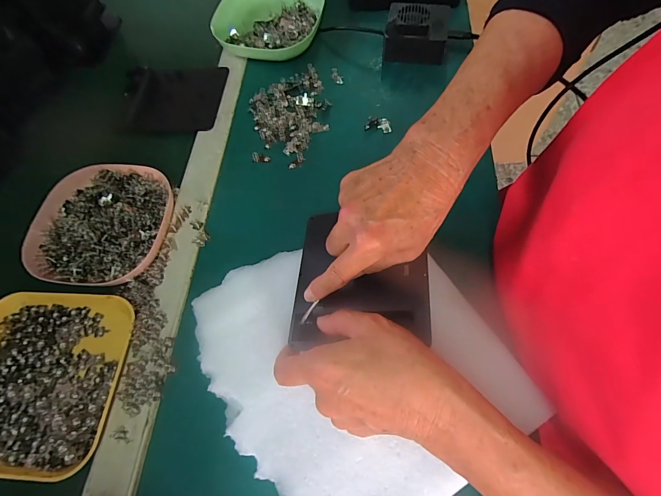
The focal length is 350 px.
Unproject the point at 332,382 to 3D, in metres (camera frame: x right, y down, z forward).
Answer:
(0.001, 0.084, 0.220)

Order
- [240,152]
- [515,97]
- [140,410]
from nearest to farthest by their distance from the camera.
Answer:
[515,97]
[140,410]
[240,152]

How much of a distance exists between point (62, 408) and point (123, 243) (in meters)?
0.148

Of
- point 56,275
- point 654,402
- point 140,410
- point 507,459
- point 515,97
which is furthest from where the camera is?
point 56,275

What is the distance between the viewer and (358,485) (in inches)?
9.82

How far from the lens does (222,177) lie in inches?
15.36

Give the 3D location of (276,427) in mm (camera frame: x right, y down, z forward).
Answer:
(-41, 138, 268)

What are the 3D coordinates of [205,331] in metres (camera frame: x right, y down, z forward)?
(-0.109, 0.073, 0.304)

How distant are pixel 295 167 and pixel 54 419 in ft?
1.037

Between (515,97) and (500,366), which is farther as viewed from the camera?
(500,366)

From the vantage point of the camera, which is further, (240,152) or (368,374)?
(240,152)

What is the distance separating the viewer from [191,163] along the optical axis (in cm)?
40.2

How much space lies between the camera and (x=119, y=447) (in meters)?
0.277

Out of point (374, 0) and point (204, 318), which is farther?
point (374, 0)

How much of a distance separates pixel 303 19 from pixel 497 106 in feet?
1.142

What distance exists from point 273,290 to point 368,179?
0.132 m

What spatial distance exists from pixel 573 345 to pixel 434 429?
96mm

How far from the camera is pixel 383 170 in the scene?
0.257 metres

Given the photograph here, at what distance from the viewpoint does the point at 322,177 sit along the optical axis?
385 millimetres

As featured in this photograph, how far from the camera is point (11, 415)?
0.293m

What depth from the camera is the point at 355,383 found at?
0.714 feet

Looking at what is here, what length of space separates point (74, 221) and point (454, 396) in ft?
1.215

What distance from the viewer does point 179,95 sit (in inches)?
18.25
